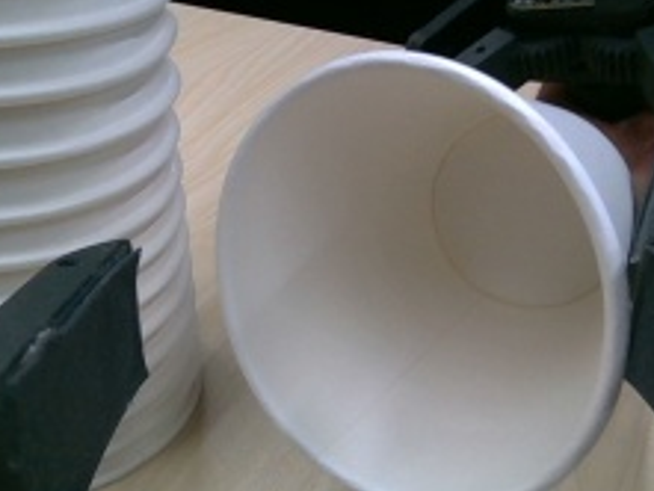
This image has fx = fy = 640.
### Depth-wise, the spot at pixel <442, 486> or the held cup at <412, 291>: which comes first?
The spot at pixel <442, 486>.

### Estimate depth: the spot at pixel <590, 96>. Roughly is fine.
0.21 m.

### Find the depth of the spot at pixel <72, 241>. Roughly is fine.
0.15 m.

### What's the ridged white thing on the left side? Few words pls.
a stack of paper cups

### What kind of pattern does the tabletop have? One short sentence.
It has a light wood grain pattern.

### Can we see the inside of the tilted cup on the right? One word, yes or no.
Yes

